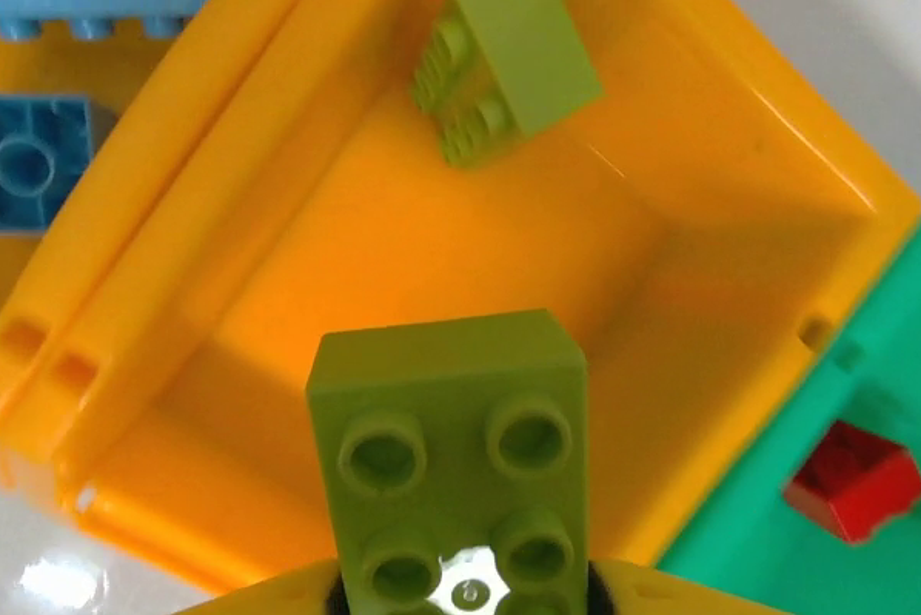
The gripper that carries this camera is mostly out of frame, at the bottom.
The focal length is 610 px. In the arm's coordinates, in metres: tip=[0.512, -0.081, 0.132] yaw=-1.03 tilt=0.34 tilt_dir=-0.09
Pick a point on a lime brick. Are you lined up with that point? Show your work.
Lime brick: at (448, 443)
Where the gripper would land: (471, 590)
Gap right in the picture: about -0.005 m
Gap up in the picture: about 0.029 m
Picture right, in the arm's axes = (cos(yaw), sin(yaw)) = (cos(-1.03), sin(-1.03)) = (0.515, -0.857)
Picture up, in the arm's axes = (-sin(yaw), cos(yaw)) = (0.857, 0.515)
Move = gap right * picture right + gap up * picture up = -0.005 * (0.515, -0.857) + 0.029 * (0.857, 0.515) = (0.022, 0.019) m
Goal = tip + move = (0.512, -0.081) + (0.022, 0.019) = (0.534, -0.062) m
Distance to move = sqrt(0.022^2 + 0.019^2) = 0.029 m
Lined up (within 0.02 m)? 0.029 >= 0.02, so no
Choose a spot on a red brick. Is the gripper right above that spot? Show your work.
Red brick: at (854, 481)
Where the gripper would land: (471, 590)
Gap right in the picture: about 0.140 m
Gap up in the picture: about -0.021 m (as if seen from straight overhead; perspective puts the point's pixel above the landing spot)
Picture right, in the arm's axes = (cos(yaw), sin(yaw)) = (cos(-1.03), sin(-1.03)) = (0.515, -0.857)
Picture up, in the arm's axes = (-sin(yaw), cos(yaw)) = (0.857, 0.515)
Move = gap right * picture right + gap up * picture up = 0.140 * (0.515, -0.857) + (-0.021) * (0.857, 0.515) = (0.054, -0.131) m
Goal = tip + move = (0.512, -0.081) + (0.054, -0.131) = (0.566, -0.212) m
Distance to move = sqrt(0.054^2 + (-0.131)^2) = 0.142 m
Lined up (within 0.02 m)? 0.142 >= 0.02, so no
